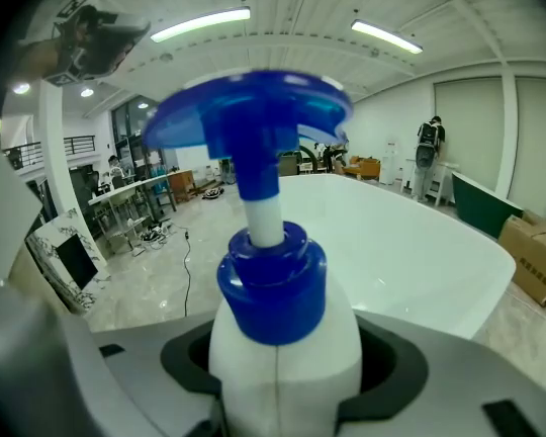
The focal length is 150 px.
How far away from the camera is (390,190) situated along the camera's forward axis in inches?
113.01

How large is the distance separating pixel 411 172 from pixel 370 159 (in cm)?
187.4

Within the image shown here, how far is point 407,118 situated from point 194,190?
19.352 feet

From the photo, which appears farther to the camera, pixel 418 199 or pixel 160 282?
pixel 418 199

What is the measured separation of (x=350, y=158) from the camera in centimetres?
537.3

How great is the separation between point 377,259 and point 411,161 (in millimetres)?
2994

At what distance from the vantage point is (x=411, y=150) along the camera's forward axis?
2652 millimetres

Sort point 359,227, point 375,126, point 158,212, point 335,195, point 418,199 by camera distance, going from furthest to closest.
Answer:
point 375,126 → point 158,212 → point 418,199 → point 335,195 → point 359,227

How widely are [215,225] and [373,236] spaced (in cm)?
186.2

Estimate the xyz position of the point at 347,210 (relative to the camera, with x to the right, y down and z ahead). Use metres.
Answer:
(0.581, -0.068, 1.115)

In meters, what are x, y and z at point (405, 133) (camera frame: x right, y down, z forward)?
(3.141, -2.195, 2.693)

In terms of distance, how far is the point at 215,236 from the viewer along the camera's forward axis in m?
1.728

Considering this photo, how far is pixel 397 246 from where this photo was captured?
644 mm

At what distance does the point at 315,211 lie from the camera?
4.702 ft

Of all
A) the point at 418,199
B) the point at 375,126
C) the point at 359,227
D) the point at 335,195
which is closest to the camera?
the point at 359,227

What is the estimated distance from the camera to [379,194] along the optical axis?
0.787 meters

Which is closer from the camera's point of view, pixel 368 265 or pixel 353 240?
pixel 368 265

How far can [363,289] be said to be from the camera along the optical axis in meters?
0.713

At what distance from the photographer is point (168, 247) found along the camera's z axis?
160.7cm

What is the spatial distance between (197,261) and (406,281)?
1.564m

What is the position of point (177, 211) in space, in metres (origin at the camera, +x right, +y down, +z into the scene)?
(-1.951, -0.163, 2.905)

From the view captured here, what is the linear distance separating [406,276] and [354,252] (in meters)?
0.430

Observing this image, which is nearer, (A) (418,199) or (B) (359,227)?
(B) (359,227)
